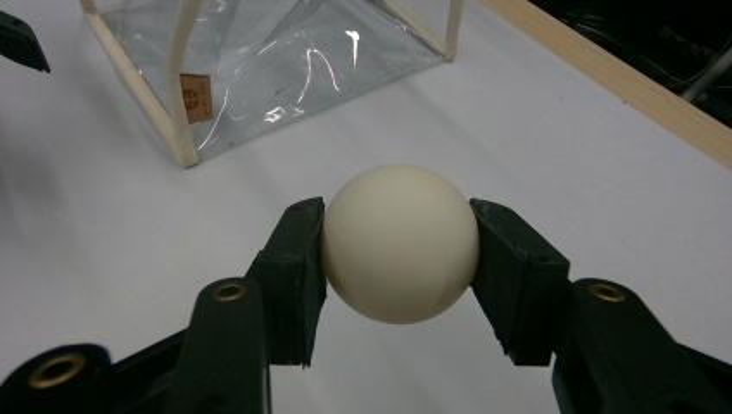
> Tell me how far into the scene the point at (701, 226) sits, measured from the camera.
26.3 cm
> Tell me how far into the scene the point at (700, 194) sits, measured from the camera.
28.0 cm
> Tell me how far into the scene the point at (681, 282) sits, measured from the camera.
23.6 cm
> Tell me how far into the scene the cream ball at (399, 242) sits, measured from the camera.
7.2 cm
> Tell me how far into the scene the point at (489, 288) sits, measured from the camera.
8.2 cm
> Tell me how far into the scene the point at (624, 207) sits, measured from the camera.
26.5 cm
